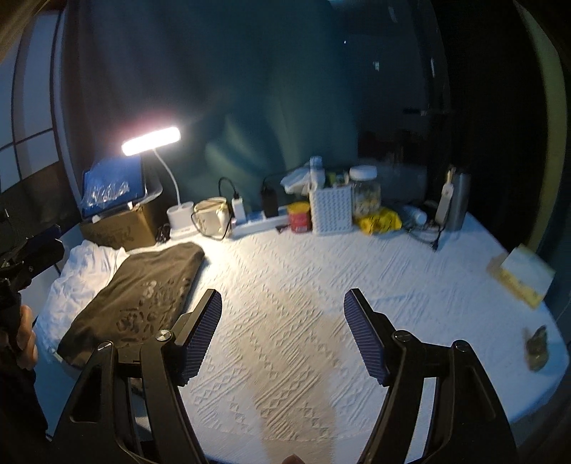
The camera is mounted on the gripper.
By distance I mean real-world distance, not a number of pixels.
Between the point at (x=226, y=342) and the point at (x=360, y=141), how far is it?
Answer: 505 millimetres.
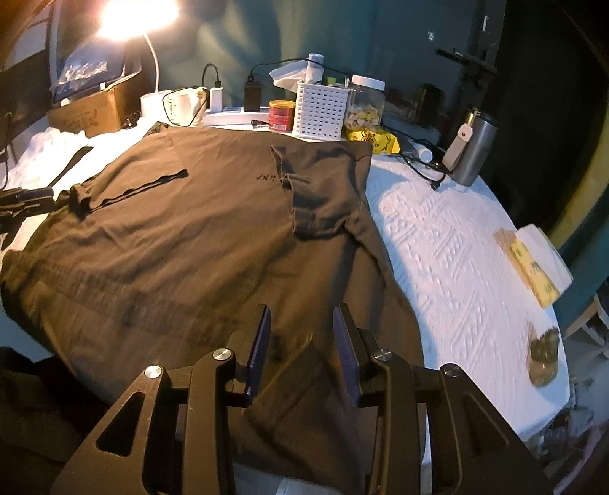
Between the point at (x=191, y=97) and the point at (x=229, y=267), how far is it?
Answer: 432 millimetres.
